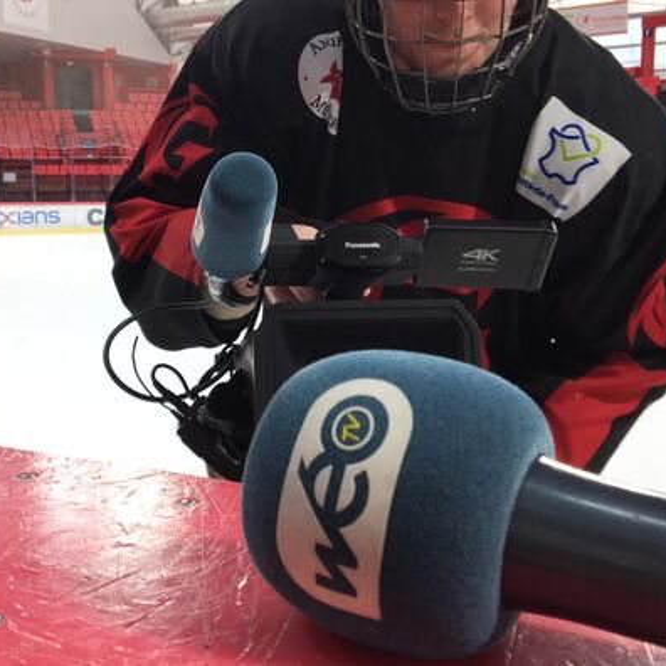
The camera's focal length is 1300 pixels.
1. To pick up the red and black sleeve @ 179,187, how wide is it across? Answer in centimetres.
around 18.2 centimetres
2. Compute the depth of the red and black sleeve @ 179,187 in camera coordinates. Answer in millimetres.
around 1527 millimetres
